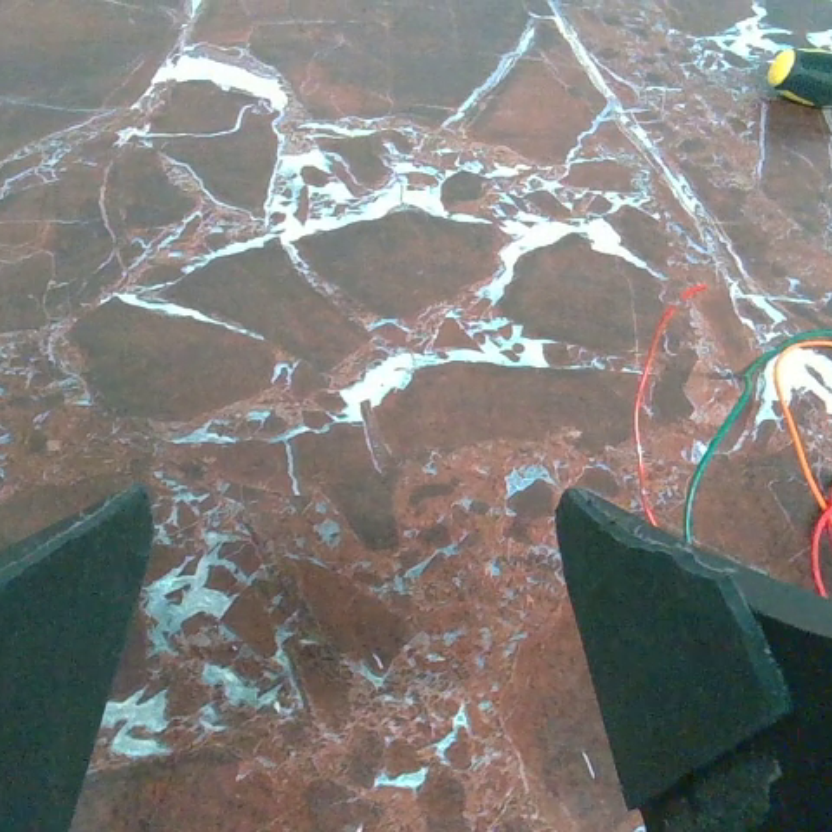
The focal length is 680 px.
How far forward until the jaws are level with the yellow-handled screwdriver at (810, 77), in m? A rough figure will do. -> 0.28 meters forward.
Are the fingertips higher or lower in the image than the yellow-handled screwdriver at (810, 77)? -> In the image, the fingertips appear lower than the yellow-handled screwdriver at (810, 77).
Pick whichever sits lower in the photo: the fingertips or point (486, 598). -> Point (486, 598) is lower in the photo.
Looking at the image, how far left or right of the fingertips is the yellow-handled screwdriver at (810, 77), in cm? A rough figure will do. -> I'd say 24 centimeters to the right.
